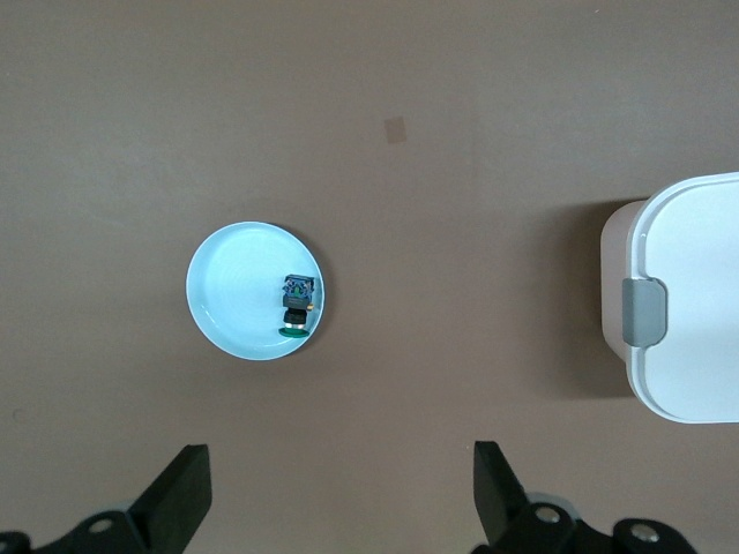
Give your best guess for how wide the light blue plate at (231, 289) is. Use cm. It's about 18.7 centimetres across.
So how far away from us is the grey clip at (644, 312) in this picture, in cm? It's about 41.6 centimetres away.
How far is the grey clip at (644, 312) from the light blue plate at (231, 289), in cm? 48.5 centimetres
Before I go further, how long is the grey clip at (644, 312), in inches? Estimated 2.6 inches.
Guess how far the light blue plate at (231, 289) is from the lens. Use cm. Somewhere near 60.5 centimetres.
